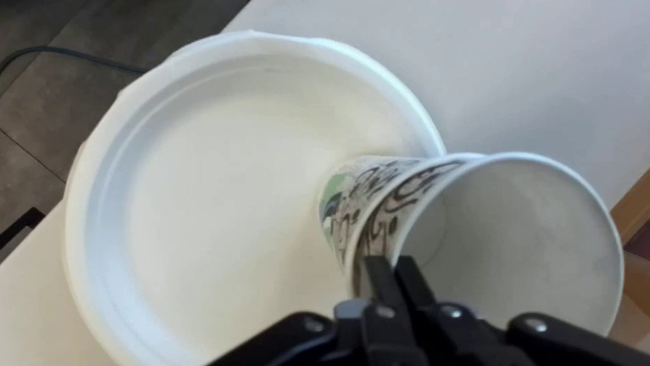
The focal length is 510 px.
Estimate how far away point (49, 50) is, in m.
1.012
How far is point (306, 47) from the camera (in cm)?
26.5
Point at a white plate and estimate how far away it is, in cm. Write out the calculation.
Location: (199, 259)
Endpoints: (113, 358), (344, 45)
Apparent size = √((344 - 113)² + (358 - 45)²) = 389 px
Physical size ≈ 21.3 cm
Distance from the camera = focal length · physical size / apparent size = 510 · 21.3 / 389 = 27.9 cm
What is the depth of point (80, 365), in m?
0.312
